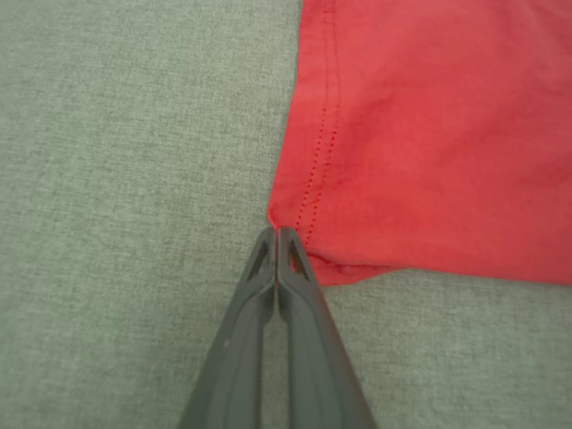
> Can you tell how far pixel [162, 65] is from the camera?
Approx. 11.7 centimetres.
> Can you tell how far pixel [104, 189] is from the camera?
Approx. 9.6 centimetres.
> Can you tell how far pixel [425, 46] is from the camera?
Approx. 13.9 centimetres.
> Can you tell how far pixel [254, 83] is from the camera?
Approx. 11.8 centimetres.
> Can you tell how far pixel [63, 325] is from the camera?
Approx. 8.3 centimetres.
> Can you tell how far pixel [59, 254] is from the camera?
Approx. 8.8 centimetres.
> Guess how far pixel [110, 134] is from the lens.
Approx. 10.3 centimetres.
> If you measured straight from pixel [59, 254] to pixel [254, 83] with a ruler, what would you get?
Approx. 9.5 centimetres.
